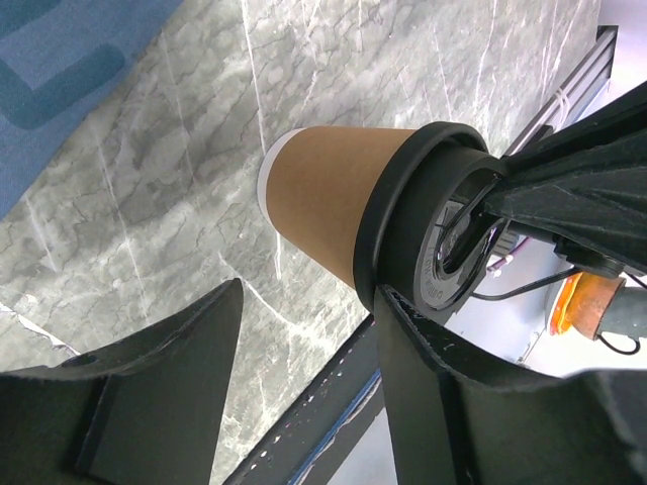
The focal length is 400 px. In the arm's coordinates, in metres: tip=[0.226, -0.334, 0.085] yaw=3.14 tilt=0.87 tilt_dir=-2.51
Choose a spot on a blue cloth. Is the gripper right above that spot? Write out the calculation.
Blue cloth: pixel (68, 51)
Spot straight below the gripper: (208, 236)
Offset right in the image ~ -0.047 m
Offset up in the image ~ 0.083 m
Image right, in the arm's axes = (cos(yaw), sin(yaw)) = (cos(3.14), sin(3.14)) = (-1.000, 0.002)
Image up, in the arm's axes = (-sin(yaw), cos(yaw)) = (-0.002, -1.000)
Move = offset right * image right + offset up * image up = -0.047 * (-1.000, 0.002) + 0.083 * (-0.002, -1.000) = (0.047, -0.083) m
Target = tip + move = (0.226, -0.334) + (0.047, -0.083) = (0.273, -0.417) m
Length of the move = sqrt(0.047**2 + (-0.083)**2) = 0.095 m
Lined up (within 0.02 m)? 0.095 >= 0.02, so no
